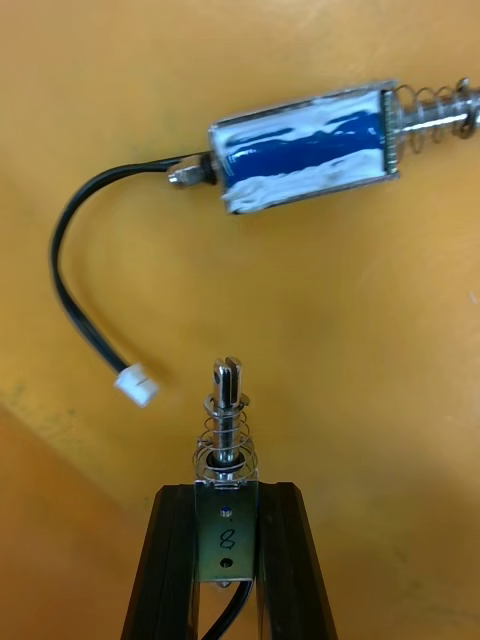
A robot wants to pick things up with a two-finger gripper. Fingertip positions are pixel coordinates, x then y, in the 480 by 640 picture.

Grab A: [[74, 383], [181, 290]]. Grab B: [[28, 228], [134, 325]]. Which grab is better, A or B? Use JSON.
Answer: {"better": "A", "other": "finger_hits_object"}

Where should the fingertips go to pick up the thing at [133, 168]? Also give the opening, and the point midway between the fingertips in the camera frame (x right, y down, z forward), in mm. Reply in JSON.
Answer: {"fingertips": [[18, 278], [150, 279]], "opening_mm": 31, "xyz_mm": [-33, -7, 89]}

